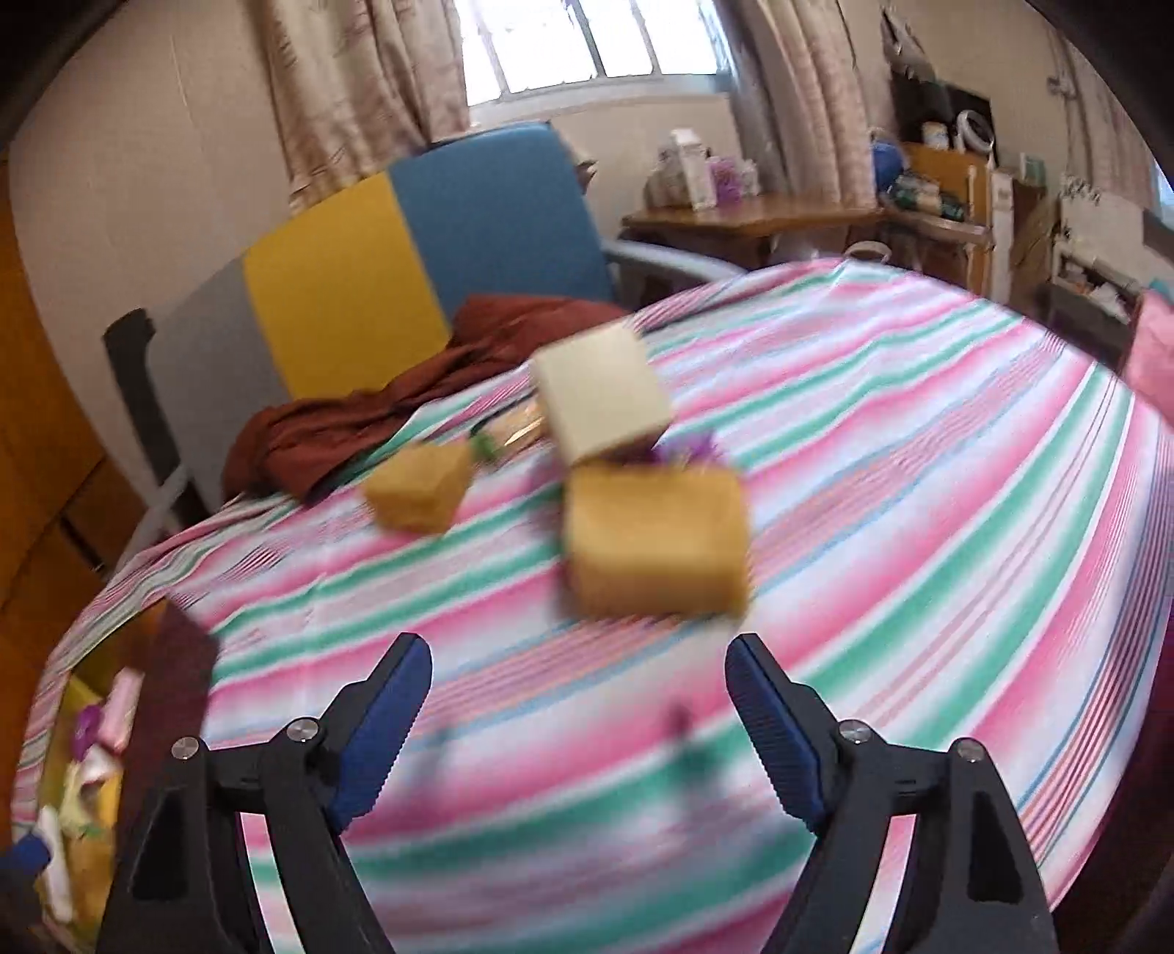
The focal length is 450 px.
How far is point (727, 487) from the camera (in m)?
0.175
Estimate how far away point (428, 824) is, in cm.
13.5
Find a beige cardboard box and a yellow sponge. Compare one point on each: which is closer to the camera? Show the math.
Beige cardboard box: pixel (605, 405), depth ≈ 18.8 cm
Yellow sponge: pixel (413, 492), depth ≈ 26.3 cm
Compare the depths: 18.8 < 26.3
Closer to the camera: beige cardboard box
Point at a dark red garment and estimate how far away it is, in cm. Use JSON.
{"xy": [291, 445], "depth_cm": 35.4}
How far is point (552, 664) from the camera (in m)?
0.185
